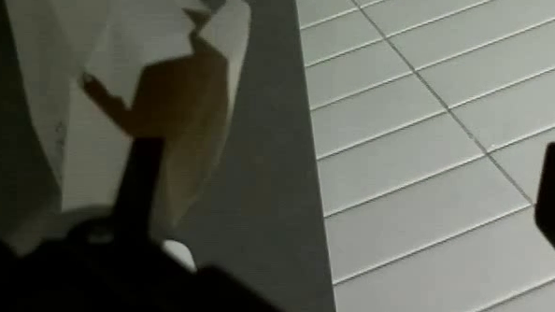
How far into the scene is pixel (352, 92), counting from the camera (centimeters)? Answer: Roughly 83.0 cm from the viewpoint.
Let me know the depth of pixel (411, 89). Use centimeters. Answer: 81.6 cm from the camera.
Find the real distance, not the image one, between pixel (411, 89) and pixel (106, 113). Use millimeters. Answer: Approximately 692 mm.
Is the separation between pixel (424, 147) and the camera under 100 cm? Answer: Yes.
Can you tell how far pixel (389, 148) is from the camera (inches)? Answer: About 30.1 in from the camera.
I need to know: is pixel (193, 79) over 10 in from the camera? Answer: No.
